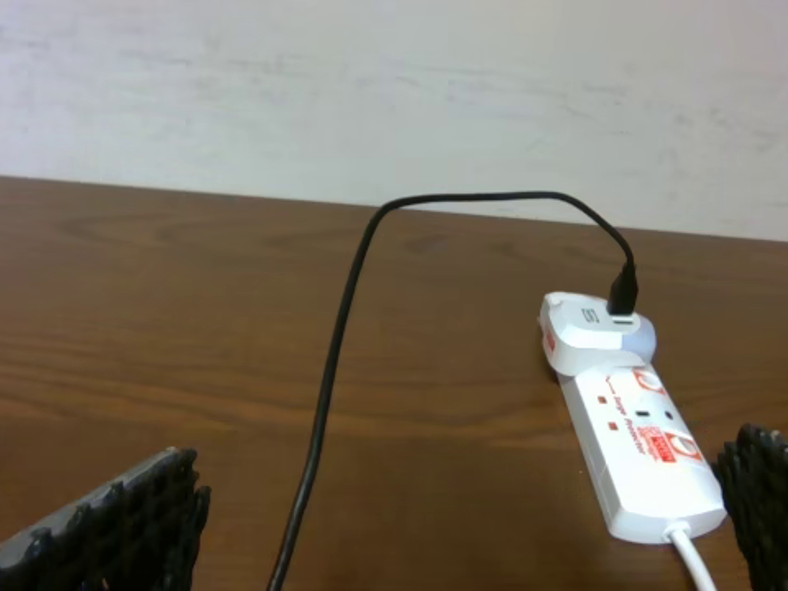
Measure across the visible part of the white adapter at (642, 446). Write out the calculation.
Physical span ≈ 16.3 cm
Edges: (588, 296), (681, 555)
Span in pixels = sqrt((681 - 588)^2 + (555 - 296)^2) = 275 px
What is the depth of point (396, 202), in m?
0.60
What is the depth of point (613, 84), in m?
0.55
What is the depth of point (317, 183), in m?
0.60
